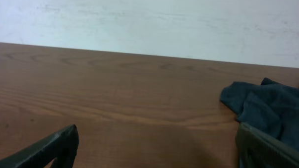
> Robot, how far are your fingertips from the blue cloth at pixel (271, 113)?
It measures 29.7 cm.
